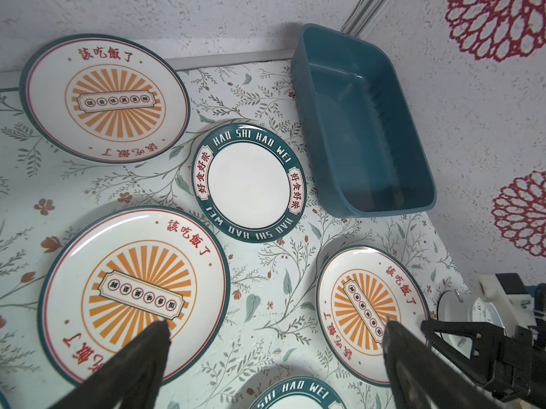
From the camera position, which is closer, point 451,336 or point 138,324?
point 138,324

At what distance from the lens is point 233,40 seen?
43.5cm

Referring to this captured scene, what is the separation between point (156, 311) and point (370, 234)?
36.4 cm

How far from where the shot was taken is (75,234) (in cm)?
25.5

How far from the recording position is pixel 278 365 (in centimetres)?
30.2

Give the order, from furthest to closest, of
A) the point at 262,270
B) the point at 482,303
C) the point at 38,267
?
1. the point at 482,303
2. the point at 262,270
3. the point at 38,267

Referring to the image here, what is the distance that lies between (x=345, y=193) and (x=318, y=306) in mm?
200

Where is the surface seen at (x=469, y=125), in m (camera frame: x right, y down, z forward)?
(0.404, -0.151, 0.463)

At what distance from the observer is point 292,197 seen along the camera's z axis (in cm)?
37.5

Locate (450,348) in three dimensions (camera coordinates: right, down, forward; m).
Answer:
(0.237, 0.180, 0.302)

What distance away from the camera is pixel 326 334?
1.078 ft

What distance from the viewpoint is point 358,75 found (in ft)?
1.74

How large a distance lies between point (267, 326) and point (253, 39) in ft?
1.60

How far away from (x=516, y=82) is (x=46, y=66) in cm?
71.0

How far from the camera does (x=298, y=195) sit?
14.83 inches

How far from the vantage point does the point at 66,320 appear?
0.22m

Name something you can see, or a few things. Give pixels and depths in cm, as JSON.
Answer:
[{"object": "back plates", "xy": [133, 294], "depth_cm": 25.5}]

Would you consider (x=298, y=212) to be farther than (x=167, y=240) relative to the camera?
Yes
